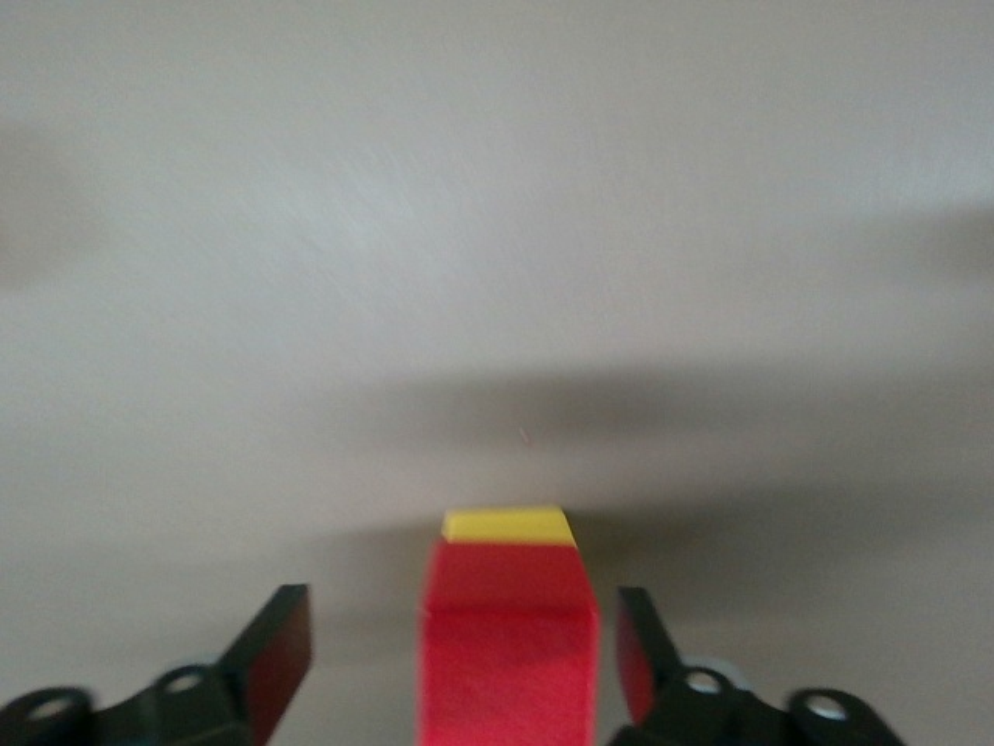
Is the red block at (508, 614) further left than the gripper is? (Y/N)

N

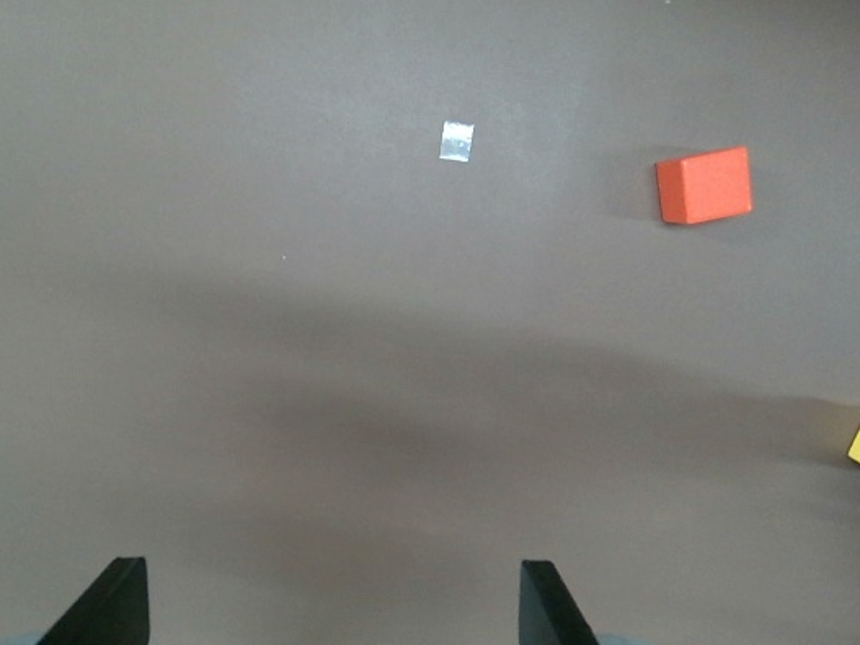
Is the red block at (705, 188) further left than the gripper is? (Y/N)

N

